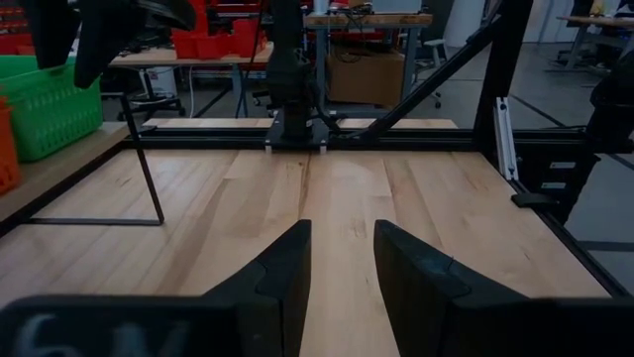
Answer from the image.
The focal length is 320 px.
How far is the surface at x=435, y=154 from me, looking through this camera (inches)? 24.9 in
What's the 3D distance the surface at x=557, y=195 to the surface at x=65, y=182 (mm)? 916 mm
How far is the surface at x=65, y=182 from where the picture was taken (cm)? 52.7 cm
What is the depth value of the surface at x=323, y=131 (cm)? 66.9 cm
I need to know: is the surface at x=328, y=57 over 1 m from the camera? Yes
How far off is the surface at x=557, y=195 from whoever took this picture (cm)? 65.0 cm
